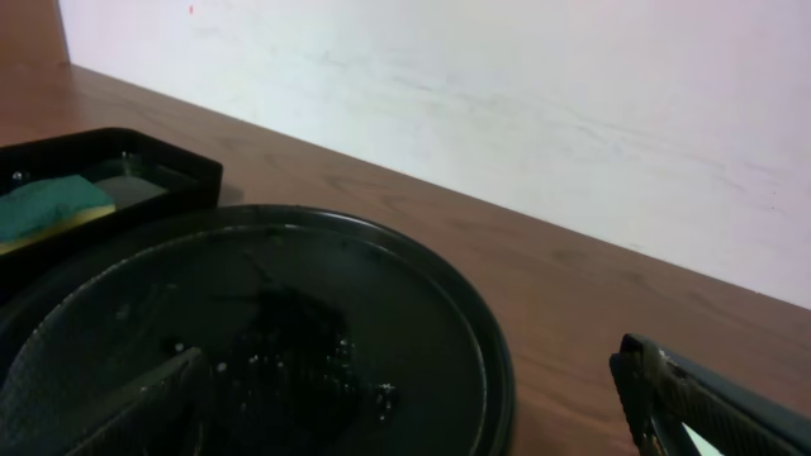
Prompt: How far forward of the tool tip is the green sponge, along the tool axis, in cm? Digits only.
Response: 26.5

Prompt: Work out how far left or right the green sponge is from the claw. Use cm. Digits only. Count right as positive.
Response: -31.5

